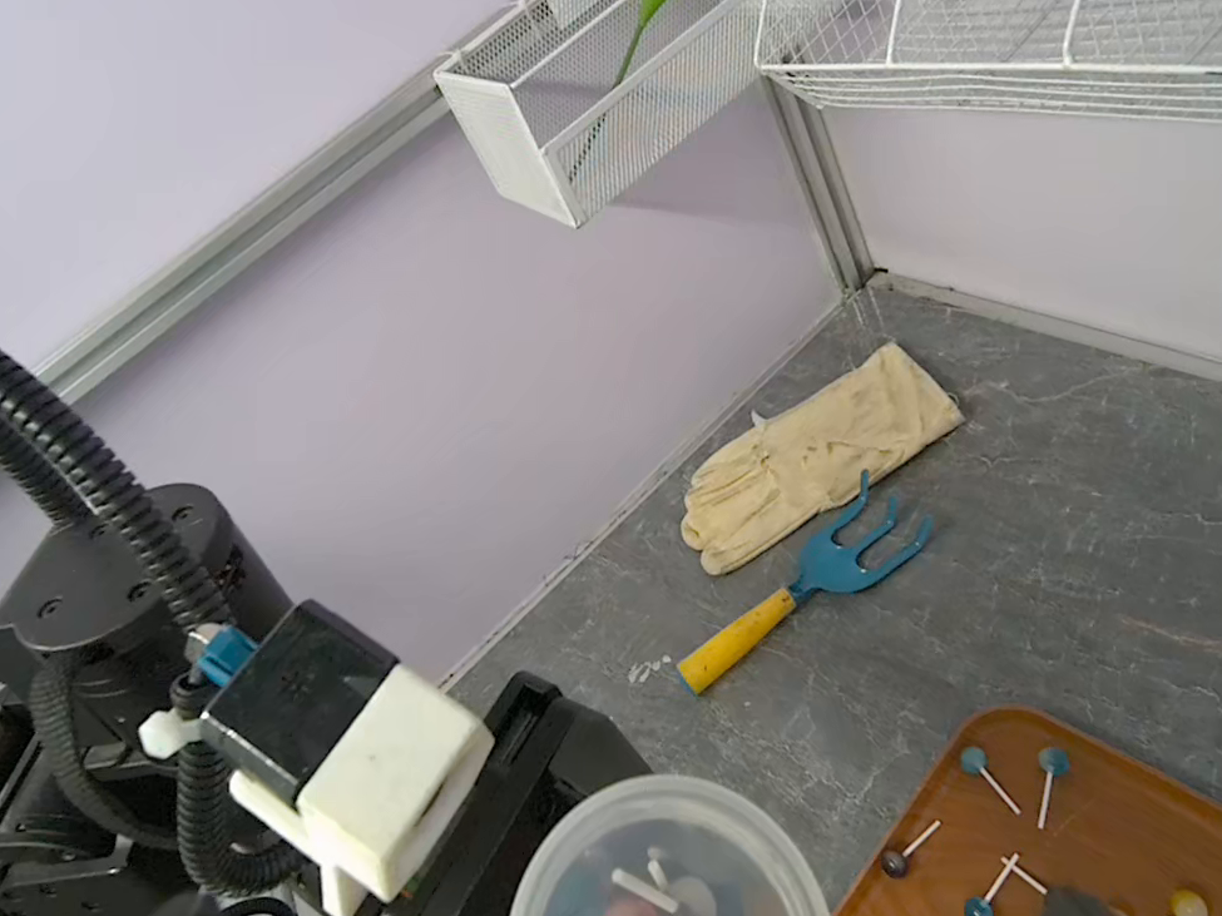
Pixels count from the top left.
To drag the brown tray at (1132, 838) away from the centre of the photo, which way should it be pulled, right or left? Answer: right
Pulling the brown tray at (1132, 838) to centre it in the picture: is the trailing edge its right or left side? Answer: right
